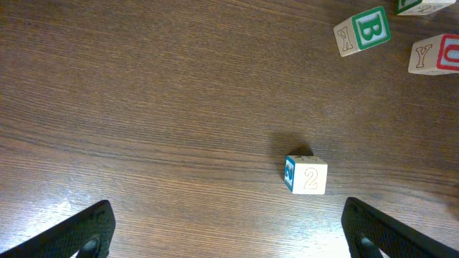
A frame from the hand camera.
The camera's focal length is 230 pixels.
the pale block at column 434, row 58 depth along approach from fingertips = 0.144m
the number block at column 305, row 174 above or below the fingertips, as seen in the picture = Above
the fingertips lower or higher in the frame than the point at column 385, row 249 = Higher
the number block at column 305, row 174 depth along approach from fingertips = 0.101m
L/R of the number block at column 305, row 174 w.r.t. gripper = Right
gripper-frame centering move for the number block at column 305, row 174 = 0.069m to the right and 0.057m down
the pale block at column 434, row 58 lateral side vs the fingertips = Right
